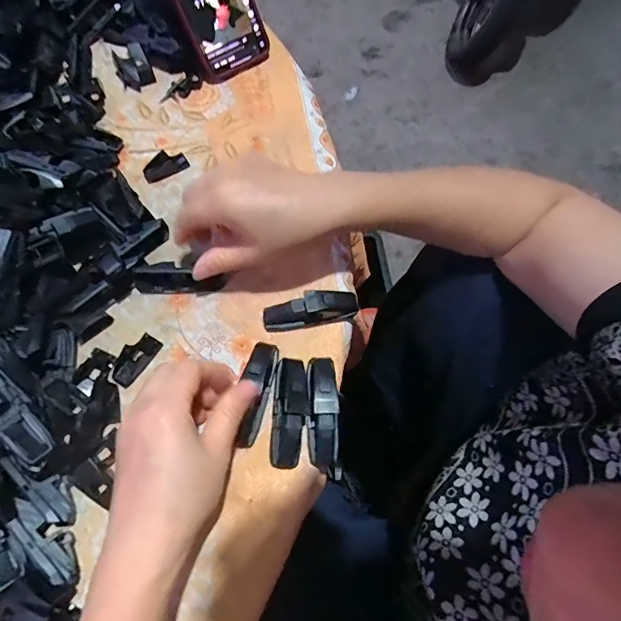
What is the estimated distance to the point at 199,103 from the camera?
1.355ft

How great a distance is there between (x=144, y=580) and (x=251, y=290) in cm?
20.7

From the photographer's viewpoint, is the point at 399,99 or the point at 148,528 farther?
the point at 399,99

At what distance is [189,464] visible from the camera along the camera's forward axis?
22.8 cm

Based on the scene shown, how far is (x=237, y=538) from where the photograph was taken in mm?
267

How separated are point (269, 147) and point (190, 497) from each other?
12.19 inches

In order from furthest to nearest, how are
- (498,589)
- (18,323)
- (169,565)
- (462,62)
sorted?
(462,62) → (18,323) → (498,589) → (169,565)

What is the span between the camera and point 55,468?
284 mm

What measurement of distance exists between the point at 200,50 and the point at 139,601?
1.468 feet

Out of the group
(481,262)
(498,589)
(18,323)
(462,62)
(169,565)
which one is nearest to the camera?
(169,565)

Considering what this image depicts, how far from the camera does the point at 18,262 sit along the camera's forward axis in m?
0.288

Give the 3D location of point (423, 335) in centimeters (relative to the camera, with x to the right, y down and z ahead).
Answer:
(12.2, 2.8, 44.2)

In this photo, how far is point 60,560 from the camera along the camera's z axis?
0.256 m

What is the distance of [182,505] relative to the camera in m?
0.218

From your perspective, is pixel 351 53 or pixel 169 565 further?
pixel 351 53

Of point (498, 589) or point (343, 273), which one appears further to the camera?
point (343, 273)

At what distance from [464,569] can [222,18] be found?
51.1cm

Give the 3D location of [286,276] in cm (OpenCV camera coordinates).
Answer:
(-2.0, -2.8, 34.0)

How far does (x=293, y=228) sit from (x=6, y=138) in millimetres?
288

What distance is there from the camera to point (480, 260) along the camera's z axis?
14.64 inches

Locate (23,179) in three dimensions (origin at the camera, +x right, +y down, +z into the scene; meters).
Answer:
(-0.244, -0.111, 0.346)

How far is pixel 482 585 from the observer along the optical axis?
0.872ft

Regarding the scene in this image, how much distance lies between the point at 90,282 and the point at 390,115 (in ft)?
3.698
